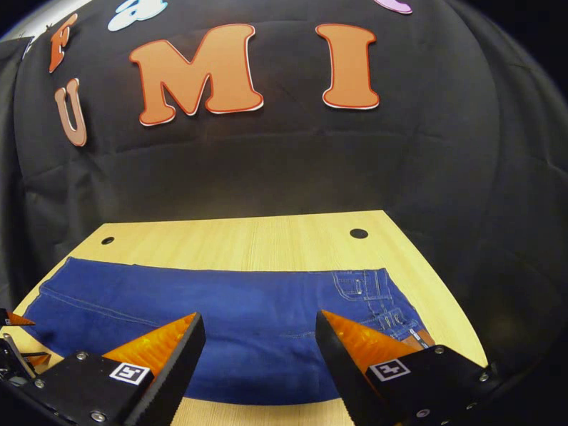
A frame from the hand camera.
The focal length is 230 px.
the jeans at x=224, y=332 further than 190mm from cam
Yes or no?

Yes

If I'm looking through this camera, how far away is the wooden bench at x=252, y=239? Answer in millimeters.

603mm, roughly.

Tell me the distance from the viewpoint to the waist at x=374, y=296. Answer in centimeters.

I'd say 39cm.

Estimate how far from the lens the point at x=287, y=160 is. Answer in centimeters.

Depth: 57cm.

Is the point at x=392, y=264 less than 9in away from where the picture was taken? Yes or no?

No

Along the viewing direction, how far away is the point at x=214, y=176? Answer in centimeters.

Somewhere near 59cm.

